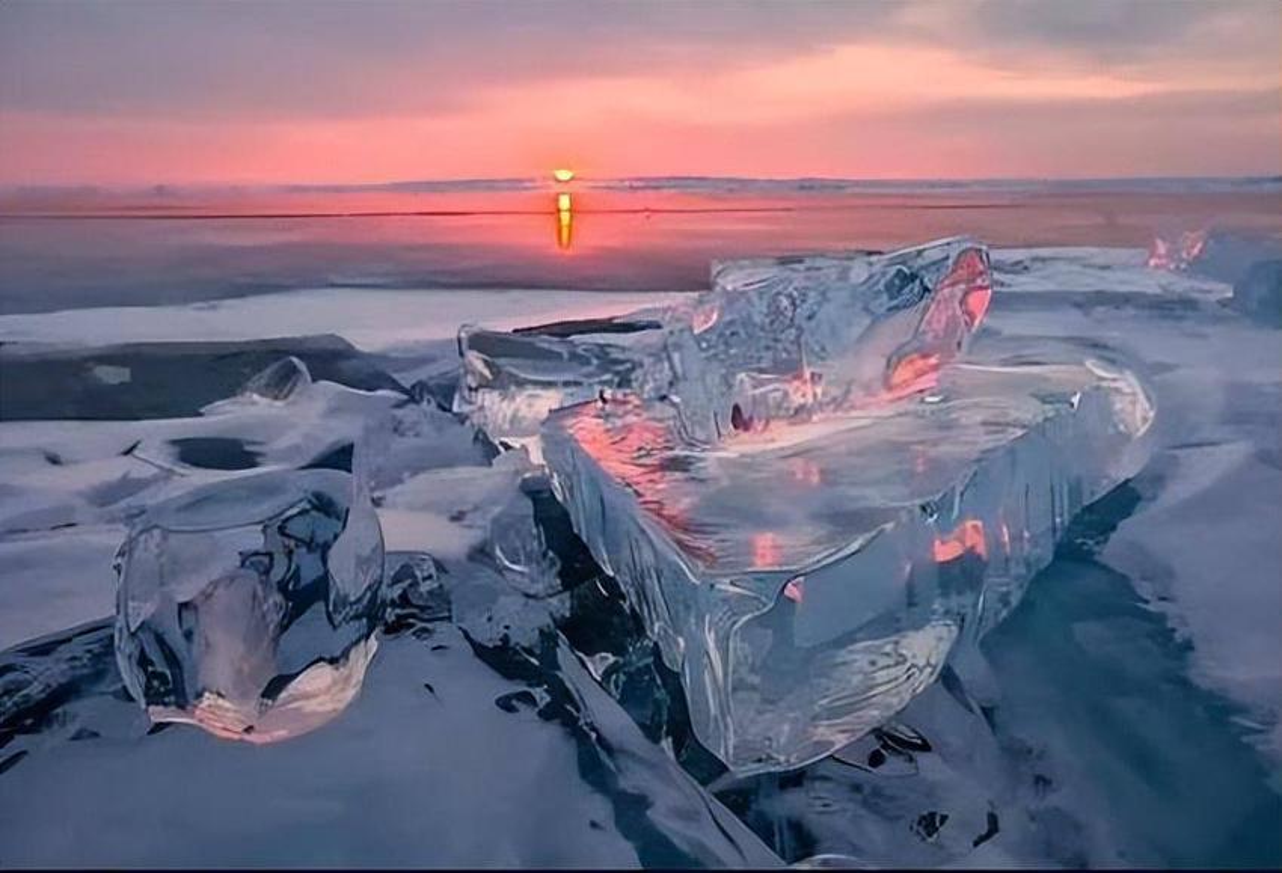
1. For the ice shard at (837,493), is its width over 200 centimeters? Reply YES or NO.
NO
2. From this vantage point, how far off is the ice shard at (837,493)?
2645 millimeters
